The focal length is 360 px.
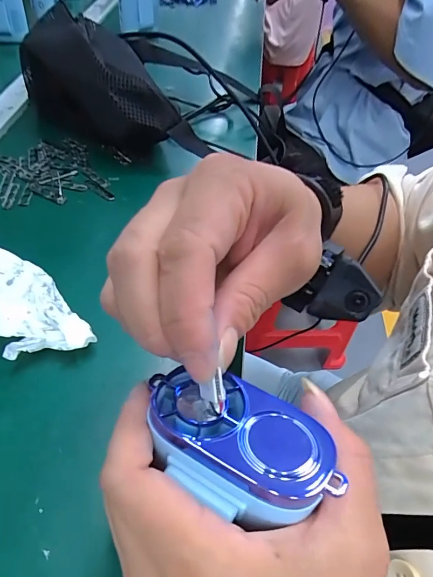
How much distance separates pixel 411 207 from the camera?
318 mm

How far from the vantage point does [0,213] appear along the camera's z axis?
1.109ft

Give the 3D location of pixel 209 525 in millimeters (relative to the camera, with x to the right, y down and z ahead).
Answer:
(-2, 72, 97)

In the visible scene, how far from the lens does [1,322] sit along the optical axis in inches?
8.99

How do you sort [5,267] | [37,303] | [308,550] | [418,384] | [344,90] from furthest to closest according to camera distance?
[344,90] > [5,267] > [37,303] > [418,384] > [308,550]

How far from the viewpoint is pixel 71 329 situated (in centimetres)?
23.2

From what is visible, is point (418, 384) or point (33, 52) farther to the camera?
point (33, 52)

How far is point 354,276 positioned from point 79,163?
0.327 meters

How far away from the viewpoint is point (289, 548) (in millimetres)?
101

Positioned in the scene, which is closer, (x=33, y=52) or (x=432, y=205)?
(x=432, y=205)

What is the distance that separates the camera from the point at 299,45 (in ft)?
5.465

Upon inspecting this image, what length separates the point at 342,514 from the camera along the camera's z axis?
112 mm

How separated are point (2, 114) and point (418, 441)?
55.2cm

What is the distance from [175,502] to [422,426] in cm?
12.5

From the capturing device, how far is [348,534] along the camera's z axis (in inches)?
4.27

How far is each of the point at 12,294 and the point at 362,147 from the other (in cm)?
73.9

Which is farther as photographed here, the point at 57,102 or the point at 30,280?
the point at 57,102

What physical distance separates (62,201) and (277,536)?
348mm

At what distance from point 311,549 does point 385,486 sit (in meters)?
0.086

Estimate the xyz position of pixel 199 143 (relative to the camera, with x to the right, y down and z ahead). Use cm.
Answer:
(-2.3, -13.9, 40.9)

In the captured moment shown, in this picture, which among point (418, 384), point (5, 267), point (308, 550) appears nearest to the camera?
point (308, 550)

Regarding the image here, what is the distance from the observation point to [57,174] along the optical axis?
15.28 inches

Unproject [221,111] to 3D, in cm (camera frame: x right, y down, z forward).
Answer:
(-0.3, -21.5, 52.6)
